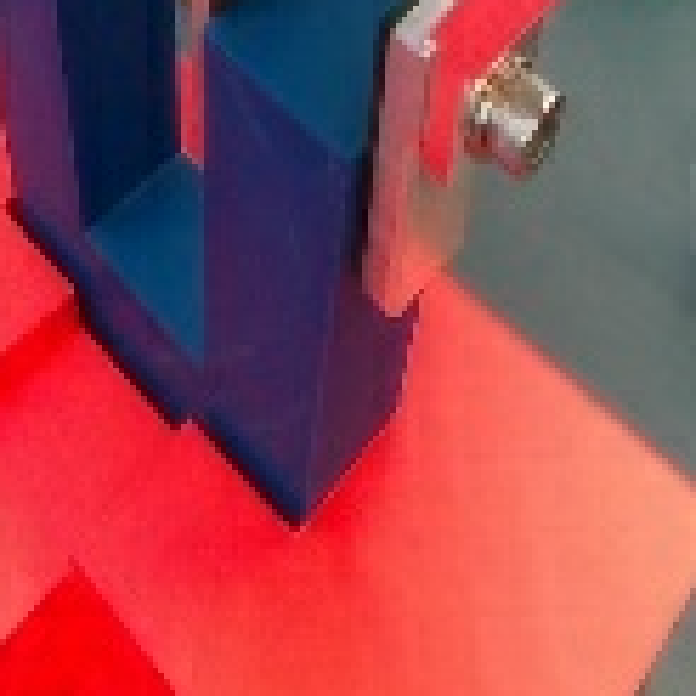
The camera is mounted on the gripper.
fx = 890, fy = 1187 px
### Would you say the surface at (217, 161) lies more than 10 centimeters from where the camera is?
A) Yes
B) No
A

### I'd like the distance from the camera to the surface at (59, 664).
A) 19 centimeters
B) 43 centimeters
A

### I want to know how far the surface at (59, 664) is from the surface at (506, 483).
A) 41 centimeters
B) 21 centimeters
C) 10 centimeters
C

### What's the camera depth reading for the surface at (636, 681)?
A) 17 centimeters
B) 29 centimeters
A

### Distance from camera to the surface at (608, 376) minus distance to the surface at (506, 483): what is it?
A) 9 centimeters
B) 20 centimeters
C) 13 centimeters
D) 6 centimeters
A

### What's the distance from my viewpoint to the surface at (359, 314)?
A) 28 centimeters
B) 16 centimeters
B

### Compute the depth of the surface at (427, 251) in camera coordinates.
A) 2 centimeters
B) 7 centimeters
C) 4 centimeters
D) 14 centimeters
D

